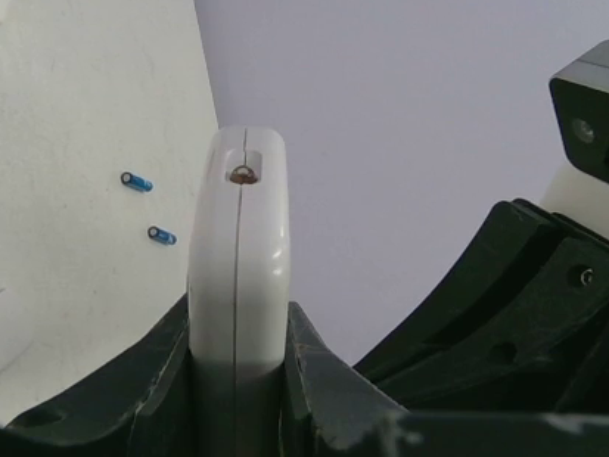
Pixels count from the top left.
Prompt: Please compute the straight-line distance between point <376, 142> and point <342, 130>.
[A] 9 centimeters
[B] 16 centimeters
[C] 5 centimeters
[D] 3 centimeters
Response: C

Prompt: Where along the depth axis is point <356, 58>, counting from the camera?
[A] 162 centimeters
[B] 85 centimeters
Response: B

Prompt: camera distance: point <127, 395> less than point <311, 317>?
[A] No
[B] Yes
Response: B

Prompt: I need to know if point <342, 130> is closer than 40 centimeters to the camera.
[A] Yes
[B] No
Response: B

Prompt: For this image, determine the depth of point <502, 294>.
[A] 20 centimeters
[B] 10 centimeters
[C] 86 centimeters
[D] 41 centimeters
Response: A

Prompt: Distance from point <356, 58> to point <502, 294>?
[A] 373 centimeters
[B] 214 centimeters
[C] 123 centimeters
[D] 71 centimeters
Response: D

